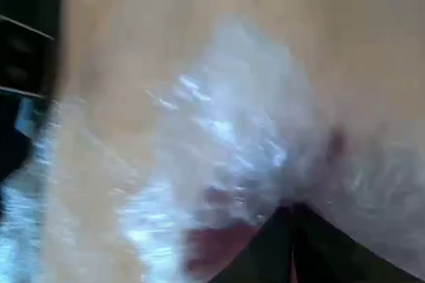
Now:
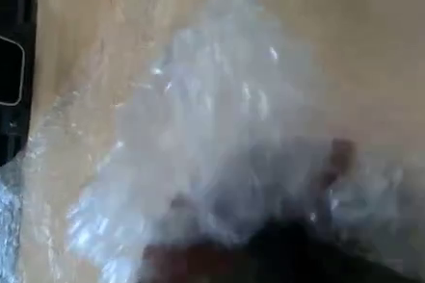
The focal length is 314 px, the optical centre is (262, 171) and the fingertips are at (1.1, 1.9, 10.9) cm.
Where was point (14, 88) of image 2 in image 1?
[37, 79]
